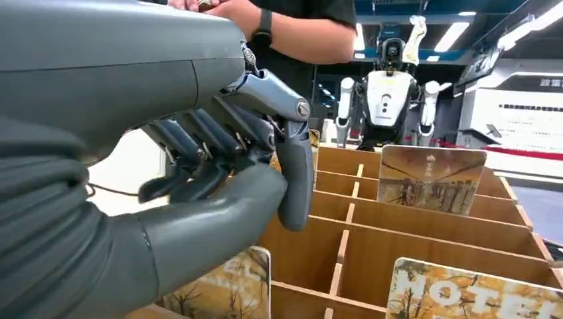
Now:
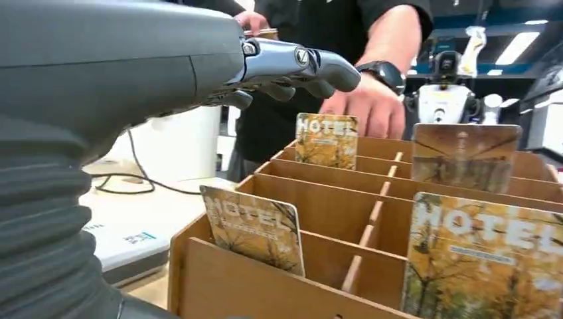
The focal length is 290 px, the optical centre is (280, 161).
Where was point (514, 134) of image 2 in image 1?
[482, 159]
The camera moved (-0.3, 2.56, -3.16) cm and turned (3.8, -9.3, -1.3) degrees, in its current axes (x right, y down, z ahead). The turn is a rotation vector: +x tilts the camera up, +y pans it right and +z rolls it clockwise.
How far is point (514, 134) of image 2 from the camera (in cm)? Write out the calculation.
Match in image 1: (482, 159)
Lens distortion: small
Without the rotation = (482, 159) rotated by (-3.8, 9.3, 1.3) degrees = (562, 185)
Disparity in y = 185 - 134 = 51 px
Pixels from centre = 185 - 161 = 24 px
Depth = (focal length · move down - pixels from centre · move ahead) / disparity = (290 · 2.56 - 24 · (-3.16)) / 51 = (742.4 - (-75.84)) / 51 = 818.24 / 51 = 16.0 cm
